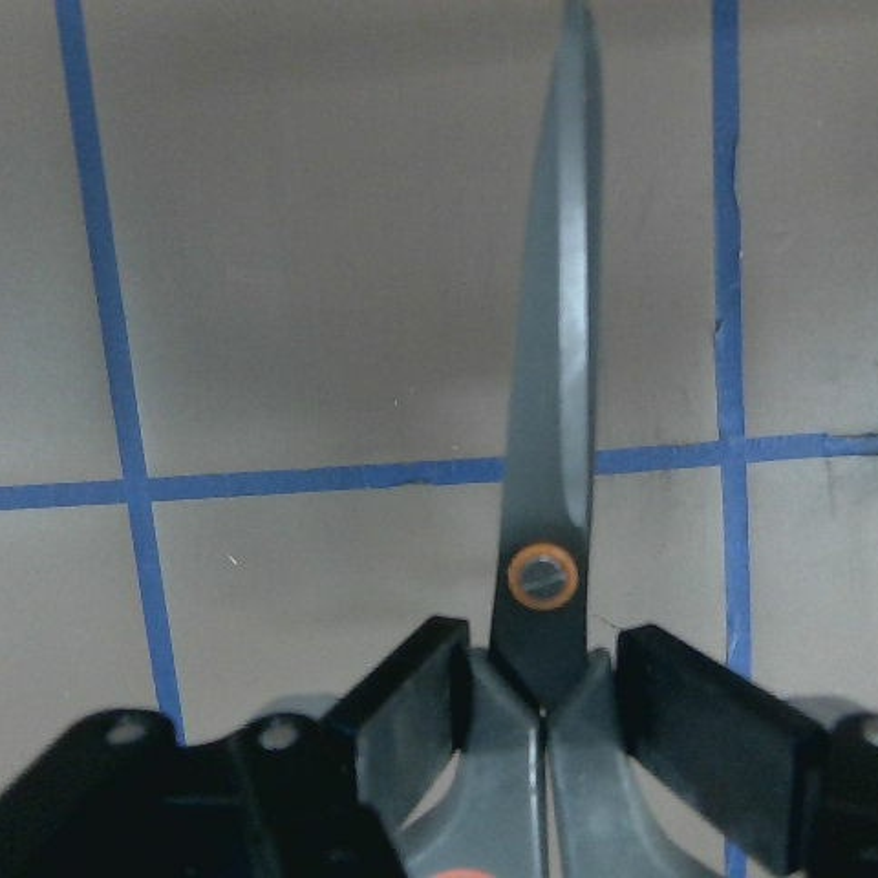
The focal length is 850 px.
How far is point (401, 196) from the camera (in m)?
0.320
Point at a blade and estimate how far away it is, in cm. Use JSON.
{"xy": [536, 641], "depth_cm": 13.7}
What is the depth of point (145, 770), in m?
0.097
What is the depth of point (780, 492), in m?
0.331
